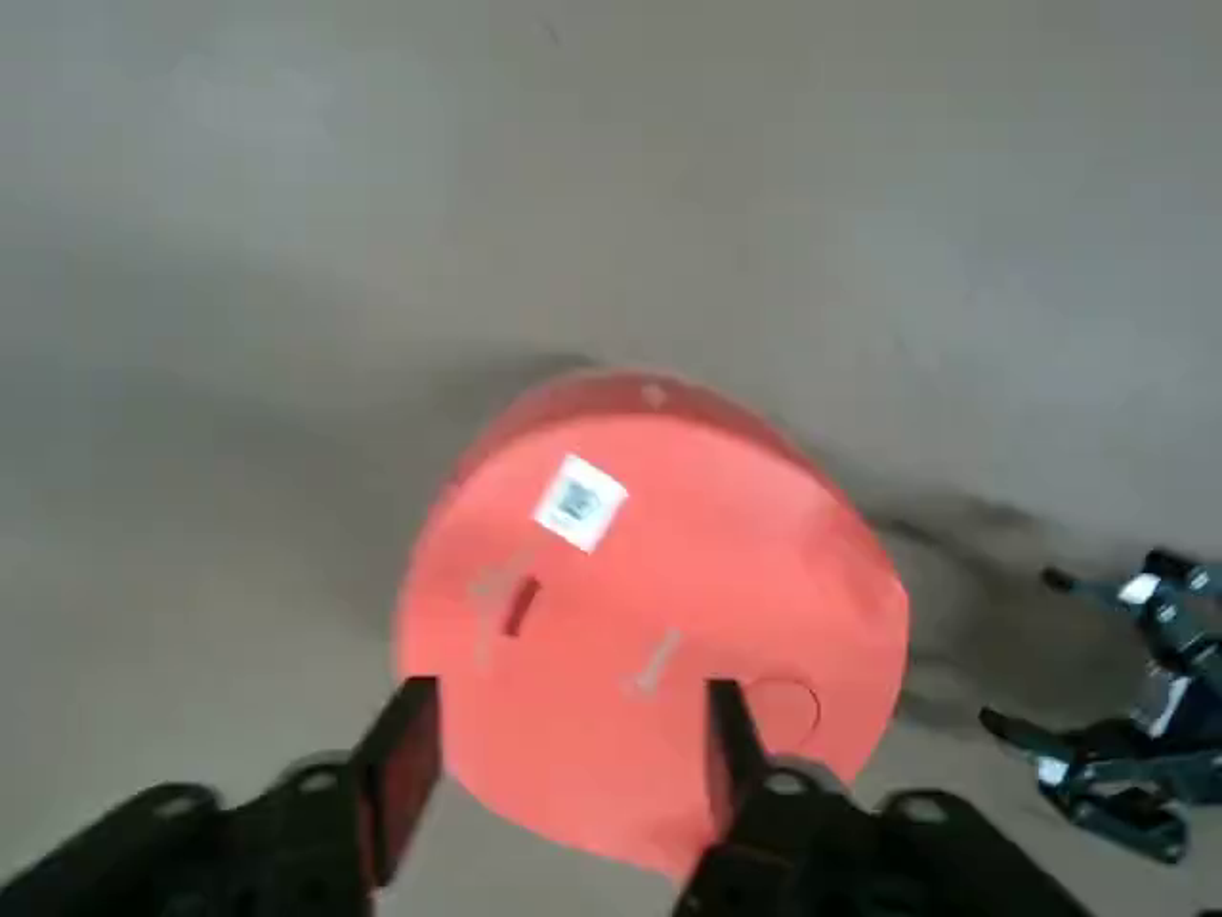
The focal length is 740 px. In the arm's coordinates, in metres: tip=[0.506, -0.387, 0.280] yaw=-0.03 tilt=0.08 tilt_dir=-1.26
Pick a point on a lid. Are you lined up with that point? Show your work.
Lid: pixel (631, 595)
Spot straight below the gripper: (587, 559)
Error right in the picture ≈ 0.015 m
Error up in the picture ≈ -0.013 m
Picture right, in the arm's axes = (cos(yaw), sin(yaw)) = (cos(-0.03), sin(-0.03)) = (1.000, -0.030)
Picture up, in the arm's axes = (-sin(yaw), cos(yaw)) = (0.030, 1.000)
Move = error right * picture right + error up * picture up = 0.015 * (1.000, -0.030) + (-0.013) * (0.030, 1.000) = (0.015, -0.013) m
New position = tip + move = (0.506, -0.387) + (0.015, -0.013) = (0.521, -0.400) m
Distance to move = sqrt(0.015^2 + (-0.013)^2) = 0.01985 m
Lined up (within 0.02 m)? 0.01985 < 0.02, so yes
